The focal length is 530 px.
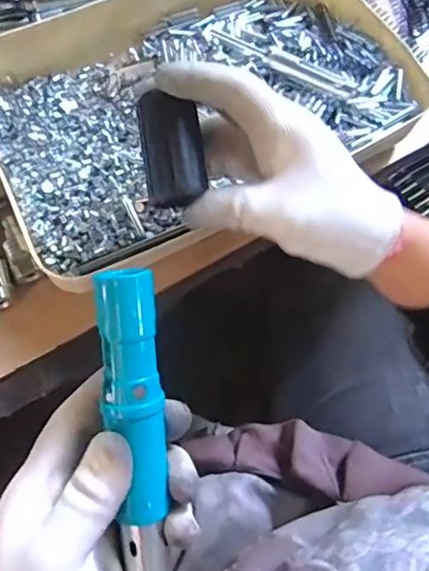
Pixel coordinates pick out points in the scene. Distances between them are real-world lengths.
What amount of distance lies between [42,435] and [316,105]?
304 mm

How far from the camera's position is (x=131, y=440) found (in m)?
0.254

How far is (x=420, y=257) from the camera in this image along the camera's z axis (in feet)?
0.990

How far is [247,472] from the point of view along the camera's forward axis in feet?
1.764

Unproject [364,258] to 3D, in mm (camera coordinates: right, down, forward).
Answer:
(80, -16, 296)

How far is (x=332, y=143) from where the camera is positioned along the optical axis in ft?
0.944

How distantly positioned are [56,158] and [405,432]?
0.383m

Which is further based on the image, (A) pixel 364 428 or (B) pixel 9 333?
(A) pixel 364 428

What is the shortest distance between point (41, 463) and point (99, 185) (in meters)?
0.189

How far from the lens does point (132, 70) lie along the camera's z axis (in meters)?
0.443

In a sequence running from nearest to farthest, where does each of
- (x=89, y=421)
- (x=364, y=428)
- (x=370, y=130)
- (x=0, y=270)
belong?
1. (x=89, y=421)
2. (x=0, y=270)
3. (x=370, y=130)
4. (x=364, y=428)

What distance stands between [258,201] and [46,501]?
0.180 m

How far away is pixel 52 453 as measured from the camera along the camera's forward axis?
10.62 inches

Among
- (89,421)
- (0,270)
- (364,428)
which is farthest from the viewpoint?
(364,428)

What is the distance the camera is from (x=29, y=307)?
0.368m

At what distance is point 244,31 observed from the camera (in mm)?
455

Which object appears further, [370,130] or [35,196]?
[370,130]

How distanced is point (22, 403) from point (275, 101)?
0.257 meters

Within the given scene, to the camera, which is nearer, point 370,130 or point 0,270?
point 0,270

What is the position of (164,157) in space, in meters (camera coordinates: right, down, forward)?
(-0.027, -0.069, 0.276)

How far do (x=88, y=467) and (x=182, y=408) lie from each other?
2.16 inches

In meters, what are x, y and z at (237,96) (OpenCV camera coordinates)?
(0.012, -0.097, 0.263)

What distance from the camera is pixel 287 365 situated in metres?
0.561
